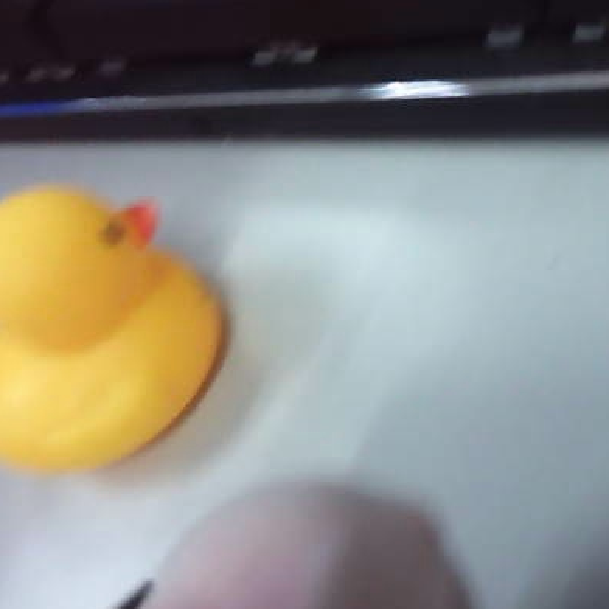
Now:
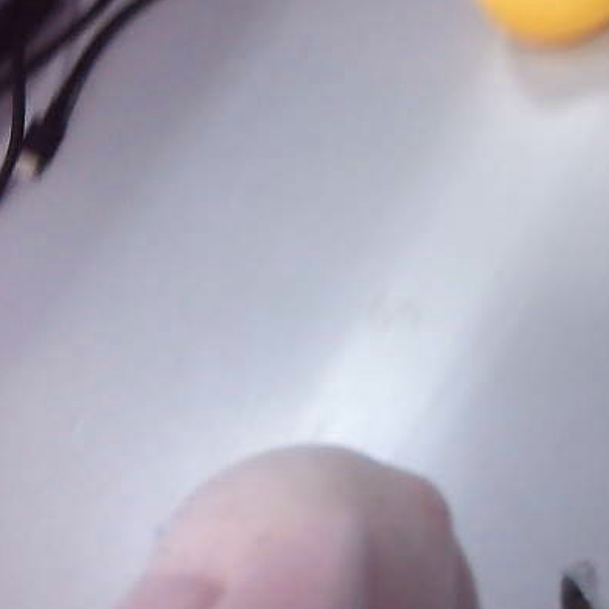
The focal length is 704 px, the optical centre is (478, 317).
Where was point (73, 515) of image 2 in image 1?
out of view
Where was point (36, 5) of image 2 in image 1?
out of view
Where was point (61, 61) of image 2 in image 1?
out of view
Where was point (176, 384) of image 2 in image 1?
out of view
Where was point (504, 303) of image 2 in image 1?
out of view
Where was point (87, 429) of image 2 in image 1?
out of view
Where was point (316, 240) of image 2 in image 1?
out of view
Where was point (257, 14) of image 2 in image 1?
out of view
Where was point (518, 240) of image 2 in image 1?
out of view
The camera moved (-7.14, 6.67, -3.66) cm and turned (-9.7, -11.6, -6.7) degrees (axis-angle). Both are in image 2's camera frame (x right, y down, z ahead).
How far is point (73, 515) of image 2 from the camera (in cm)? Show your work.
Match in image 1: out of view, so can't triangulate
Depth ≈ 20.9 cm
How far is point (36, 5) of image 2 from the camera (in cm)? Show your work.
Match in image 1: out of view, so can't triangulate
Depth ≈ 31.9 cm
